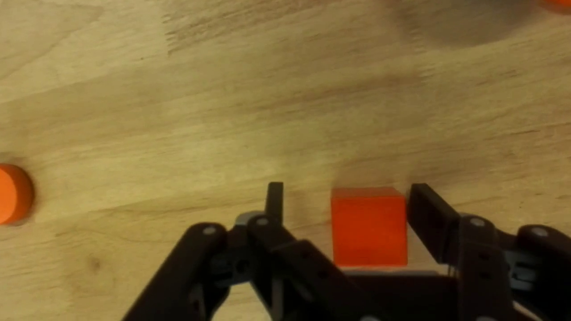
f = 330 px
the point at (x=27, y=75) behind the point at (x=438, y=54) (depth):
3.3 centimetres
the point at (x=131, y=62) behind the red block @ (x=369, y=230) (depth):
4.2 centimetres
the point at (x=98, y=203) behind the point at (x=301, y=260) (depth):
10.4 centimetres
